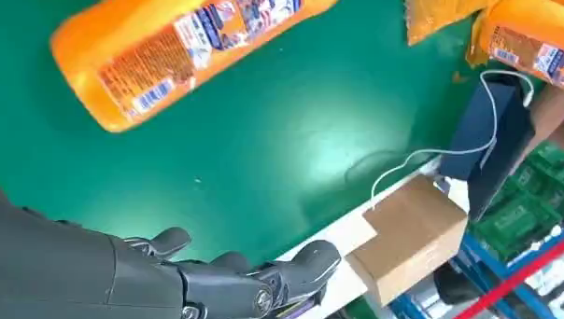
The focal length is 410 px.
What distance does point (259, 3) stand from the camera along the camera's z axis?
0.28m

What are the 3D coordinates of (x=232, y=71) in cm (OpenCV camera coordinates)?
(-4.9, -8.6, 39.1)

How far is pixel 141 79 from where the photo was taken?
267 millimetres

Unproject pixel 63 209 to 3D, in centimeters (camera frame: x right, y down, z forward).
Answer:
(-22.3, 5.1, 38.9)

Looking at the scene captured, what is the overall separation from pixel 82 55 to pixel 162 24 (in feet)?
0.18

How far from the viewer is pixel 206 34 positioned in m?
0.27

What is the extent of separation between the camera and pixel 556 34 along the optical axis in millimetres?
499

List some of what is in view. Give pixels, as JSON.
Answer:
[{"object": "bottle", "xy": [190, 25]}]

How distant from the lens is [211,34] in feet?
0.91

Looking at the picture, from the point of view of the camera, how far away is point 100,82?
252mm

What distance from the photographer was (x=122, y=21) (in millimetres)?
248

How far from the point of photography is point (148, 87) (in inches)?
10.74
